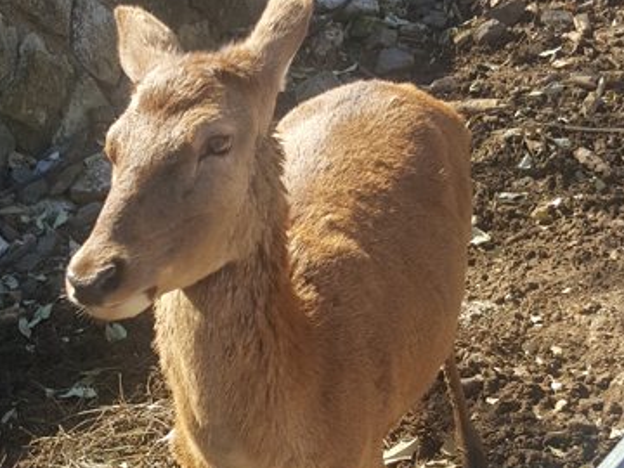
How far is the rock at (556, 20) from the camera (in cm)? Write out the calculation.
Edge pixels: (539, 19), (573, 19)
Real size ~ 21.7 cm
Apparent size = 573 - 539 = 34 px
Focal length ~ 1100 px
Distance from the camera = focal length * real size / apparent size = 1100 * 21.7 / 34 = 702.1 cm
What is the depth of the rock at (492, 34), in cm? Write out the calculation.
Edge pixels: (471, 32), (509, 32)
Real size ~ 24.1 cm
Apparent size = 509 - 471 = 38 px
Distance from the camera = focal length * real size / apparent size = 1100 * 24.1 / 38 = 697.6 cm
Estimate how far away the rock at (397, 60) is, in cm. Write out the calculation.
Edge pixels: (376, 62), (415, 62)
Real size ~ 25.2 cm
Apparent size = 415 - 376 = 39 px
Distance from the camera = focal length * real size / apparent size = 1100 * 25.2 / 39 = 710.8 cm
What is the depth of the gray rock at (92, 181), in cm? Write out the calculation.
Edge pixels: (104, 154), (76, 202)
Real size ~ 31.3 cm
Apparent size = sqrt((104 - 76)**2 + (202 - 154)**2) = 56 px
Distance from the camera = focal length * real size / apparent size = 1100 * 31.3 / 56 = 614.8 cm
